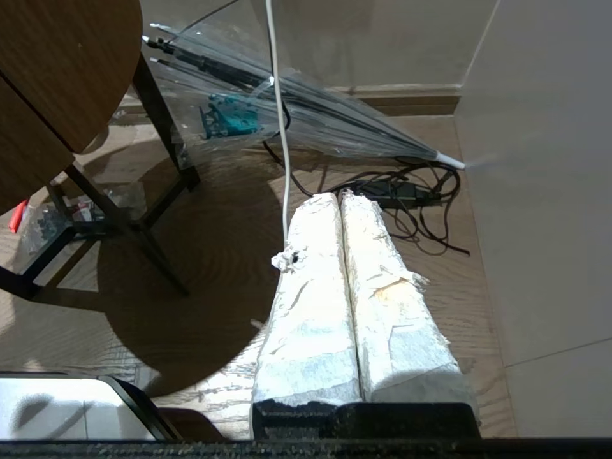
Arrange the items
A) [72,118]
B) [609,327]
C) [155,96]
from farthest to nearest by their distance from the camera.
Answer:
[155,96], [609,327], [72,118]

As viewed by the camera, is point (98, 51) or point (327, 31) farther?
point (327, 31)

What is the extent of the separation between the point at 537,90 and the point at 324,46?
35.5 cm

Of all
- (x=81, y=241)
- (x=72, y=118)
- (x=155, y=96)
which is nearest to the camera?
(x=72, y=118)

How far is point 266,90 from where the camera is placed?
68.6cm

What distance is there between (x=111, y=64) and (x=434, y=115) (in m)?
0.683

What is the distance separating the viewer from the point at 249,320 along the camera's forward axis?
0.681m

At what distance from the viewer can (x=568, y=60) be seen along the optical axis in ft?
1.552

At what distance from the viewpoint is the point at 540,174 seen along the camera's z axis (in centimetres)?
53.2

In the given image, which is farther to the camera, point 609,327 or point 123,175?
point 123,175

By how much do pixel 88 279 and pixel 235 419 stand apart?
35.5 cm

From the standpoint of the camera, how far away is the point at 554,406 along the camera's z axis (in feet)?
1.670

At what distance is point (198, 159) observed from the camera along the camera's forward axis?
0.717 m

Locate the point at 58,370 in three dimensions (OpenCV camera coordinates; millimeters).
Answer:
(-396, 225, 653)

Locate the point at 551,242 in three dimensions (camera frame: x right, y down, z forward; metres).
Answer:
(0.304, 0.016, 0.511)

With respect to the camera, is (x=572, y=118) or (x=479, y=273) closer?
(x=572, y=118)

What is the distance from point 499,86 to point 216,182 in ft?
1.694

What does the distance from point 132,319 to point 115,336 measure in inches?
1.46

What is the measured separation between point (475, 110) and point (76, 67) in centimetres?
65.8

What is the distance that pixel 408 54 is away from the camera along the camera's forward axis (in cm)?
74.9

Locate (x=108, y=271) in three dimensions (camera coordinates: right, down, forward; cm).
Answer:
(-35.0, 7.4, 72.5)

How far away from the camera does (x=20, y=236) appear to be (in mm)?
757

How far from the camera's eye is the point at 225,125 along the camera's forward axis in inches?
26.98
